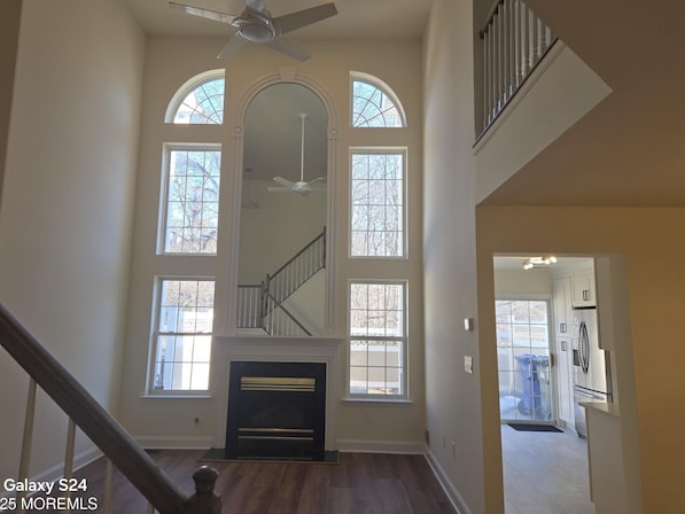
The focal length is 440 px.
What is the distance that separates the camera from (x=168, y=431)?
19.3 feet

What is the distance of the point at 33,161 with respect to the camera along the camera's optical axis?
411 centimetres

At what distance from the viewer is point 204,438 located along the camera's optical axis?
19.2 feet

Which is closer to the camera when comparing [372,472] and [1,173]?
[1,173]

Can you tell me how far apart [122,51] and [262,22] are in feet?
9.24

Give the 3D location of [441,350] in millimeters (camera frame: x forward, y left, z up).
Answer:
(4888, -1083, -1027)

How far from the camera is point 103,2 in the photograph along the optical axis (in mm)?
5379

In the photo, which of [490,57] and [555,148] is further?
[490,57]

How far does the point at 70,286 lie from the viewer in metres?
4.73

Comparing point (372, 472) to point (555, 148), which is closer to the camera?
point (555, 148)

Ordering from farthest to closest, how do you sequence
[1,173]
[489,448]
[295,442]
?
1. [295,442]
2. [489,448]
3. [1,173]

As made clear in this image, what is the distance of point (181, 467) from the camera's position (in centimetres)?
512

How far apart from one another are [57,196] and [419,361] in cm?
471

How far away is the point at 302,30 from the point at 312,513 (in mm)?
6074

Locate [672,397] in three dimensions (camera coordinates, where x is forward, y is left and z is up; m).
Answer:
(3.21, -2.37, -1.01)

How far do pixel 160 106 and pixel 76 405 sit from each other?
244 inches

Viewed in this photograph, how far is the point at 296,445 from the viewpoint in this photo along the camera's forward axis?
5.71 meters

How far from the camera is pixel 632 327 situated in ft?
10.8

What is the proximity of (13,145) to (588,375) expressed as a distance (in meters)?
7.80

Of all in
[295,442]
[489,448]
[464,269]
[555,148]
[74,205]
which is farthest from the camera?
[295,442]

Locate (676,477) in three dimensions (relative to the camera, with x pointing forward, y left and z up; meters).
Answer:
(3.14, -2.33, -1.54)

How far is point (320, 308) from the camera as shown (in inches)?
340

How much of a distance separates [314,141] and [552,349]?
6.09 m
